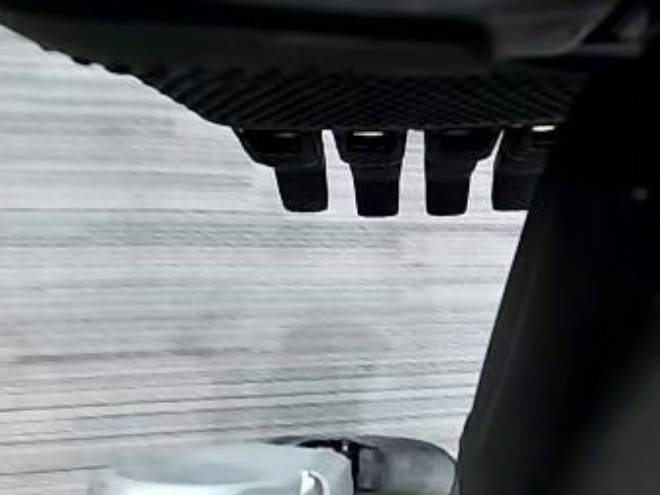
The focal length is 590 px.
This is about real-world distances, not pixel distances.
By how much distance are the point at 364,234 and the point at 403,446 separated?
240mm

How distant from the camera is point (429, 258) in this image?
2.208 ft

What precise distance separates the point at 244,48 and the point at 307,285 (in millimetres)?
588

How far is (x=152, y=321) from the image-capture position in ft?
2.052

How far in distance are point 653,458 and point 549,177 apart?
1.08 inches

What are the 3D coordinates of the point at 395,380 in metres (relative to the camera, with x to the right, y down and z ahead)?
(0.071, 0.140, 0.617)

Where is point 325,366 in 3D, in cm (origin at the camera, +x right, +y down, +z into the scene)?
(-0.3, 12.4, 61.8)

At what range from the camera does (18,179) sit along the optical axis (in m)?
0.667

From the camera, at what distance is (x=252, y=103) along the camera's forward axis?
0.082m

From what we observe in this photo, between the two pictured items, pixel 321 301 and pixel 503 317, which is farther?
pixel 321 301

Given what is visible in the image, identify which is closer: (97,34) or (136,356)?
(97,34)

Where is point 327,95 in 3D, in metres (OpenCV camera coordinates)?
(0.000, -0.019, 0.076)

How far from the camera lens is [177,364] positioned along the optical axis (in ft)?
2.007

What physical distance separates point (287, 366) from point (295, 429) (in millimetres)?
64

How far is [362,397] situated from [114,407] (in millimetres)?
237

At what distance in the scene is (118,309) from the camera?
0.628 m

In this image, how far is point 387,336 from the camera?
0.634 metres

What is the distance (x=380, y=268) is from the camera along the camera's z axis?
2.176ft

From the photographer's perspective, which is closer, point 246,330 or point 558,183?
point 558,183

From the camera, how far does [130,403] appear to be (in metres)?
0.598

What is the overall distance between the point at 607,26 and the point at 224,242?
0.622 meters
